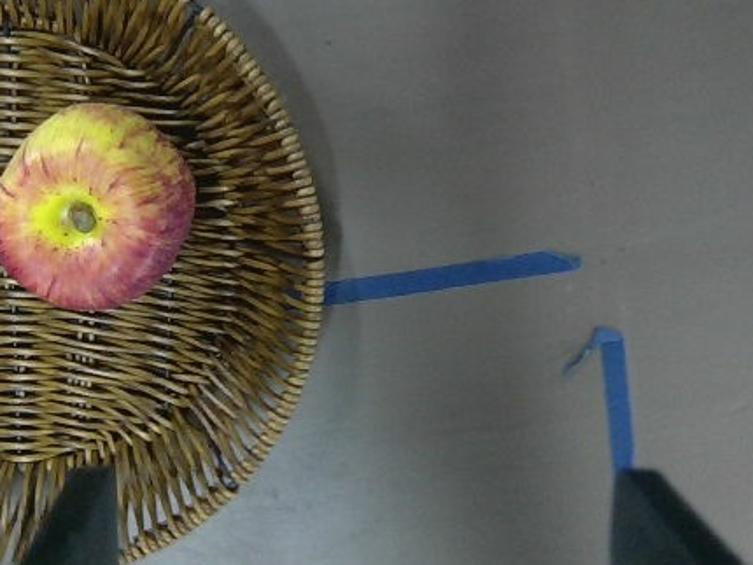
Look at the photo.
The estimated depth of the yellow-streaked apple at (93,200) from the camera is 10.3 in.
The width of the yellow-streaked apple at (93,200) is 2.5 in.
